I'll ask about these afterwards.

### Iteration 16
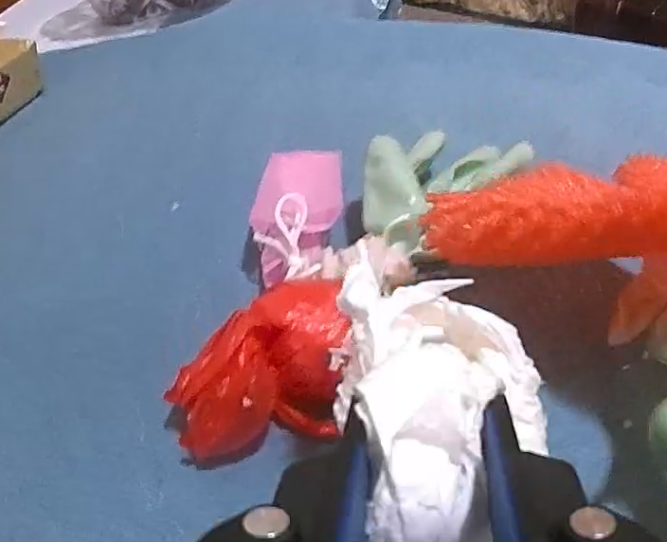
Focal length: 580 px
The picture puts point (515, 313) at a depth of 25 cm.
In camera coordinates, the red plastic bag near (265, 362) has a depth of 20 cm.

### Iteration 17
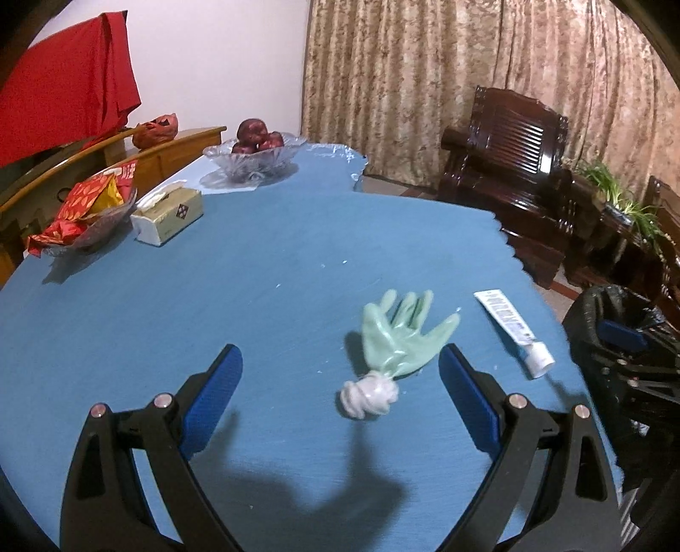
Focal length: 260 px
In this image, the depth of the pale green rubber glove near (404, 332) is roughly 23 cm.
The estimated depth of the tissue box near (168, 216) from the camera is 35 cm.
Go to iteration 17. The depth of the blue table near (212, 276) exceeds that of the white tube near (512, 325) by 5 cm.
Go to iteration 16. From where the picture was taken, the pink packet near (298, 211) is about 26 cm away.
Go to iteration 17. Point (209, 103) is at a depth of 132 cm.
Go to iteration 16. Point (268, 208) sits 27 cm from the camera.
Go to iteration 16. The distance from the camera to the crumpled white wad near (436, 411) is 10 cm.
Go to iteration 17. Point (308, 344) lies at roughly 24 cm from the camera.
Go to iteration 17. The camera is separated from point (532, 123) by 118 cm.
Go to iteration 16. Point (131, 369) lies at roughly 24 cm from the camera.
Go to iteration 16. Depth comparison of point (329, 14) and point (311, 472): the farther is point (329, 14).
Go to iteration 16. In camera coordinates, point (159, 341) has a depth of 25 cm.
